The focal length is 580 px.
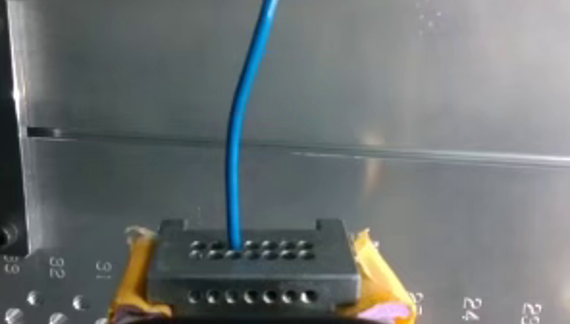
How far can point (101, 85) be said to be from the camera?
0.687 ft

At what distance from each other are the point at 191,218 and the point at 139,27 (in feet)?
0.237

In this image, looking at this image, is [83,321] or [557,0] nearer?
[557,0]

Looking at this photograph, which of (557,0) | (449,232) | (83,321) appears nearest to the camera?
(557,0)

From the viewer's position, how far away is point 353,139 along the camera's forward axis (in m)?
0.204

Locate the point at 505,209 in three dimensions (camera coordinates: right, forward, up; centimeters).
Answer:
(7.4, 20.3, -1.6)

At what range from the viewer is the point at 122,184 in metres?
0.218

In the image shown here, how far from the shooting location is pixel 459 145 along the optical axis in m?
0.200

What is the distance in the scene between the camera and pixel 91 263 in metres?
0.227

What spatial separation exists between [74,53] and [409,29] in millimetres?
118

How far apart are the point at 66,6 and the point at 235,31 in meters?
0.062

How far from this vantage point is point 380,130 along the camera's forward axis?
0.661 feet

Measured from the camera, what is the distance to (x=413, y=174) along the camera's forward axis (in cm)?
20.4

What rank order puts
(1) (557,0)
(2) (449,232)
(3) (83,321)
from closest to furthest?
(1) (557,0) → (2) (449,232) → (3) (83,321)

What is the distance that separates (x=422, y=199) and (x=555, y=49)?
63mm

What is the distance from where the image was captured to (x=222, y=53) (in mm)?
201

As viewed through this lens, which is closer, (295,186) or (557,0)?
(557,0)

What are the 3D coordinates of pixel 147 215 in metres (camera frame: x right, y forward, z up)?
(-0.053, 0.219, -0.020)

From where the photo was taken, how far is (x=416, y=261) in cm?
21.1

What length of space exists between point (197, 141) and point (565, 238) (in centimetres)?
13.0

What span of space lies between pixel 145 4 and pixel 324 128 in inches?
2.98

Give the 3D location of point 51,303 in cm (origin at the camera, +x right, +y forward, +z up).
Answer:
(-9.7, 23.4, -5.9)
